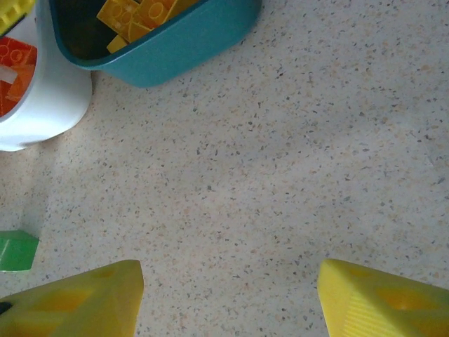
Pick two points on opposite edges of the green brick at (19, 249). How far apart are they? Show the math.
Real size ≈ 4.1 cm
Edge pixels: (19, 229), (19, 271)
Size in the image = 271 − 229 = 42 px
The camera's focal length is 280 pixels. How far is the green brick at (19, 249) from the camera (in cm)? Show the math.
Distance = focal length × real size / size in the image = 280 × 4.1 / 42 = 27.3 cm
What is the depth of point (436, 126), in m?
0.167
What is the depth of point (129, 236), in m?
0.236
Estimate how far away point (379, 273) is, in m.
0.077
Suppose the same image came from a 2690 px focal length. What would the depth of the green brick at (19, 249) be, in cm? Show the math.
Distance = focal length × real size / size in the image = 2690 × 4.1 / 42 = 262.6 cm
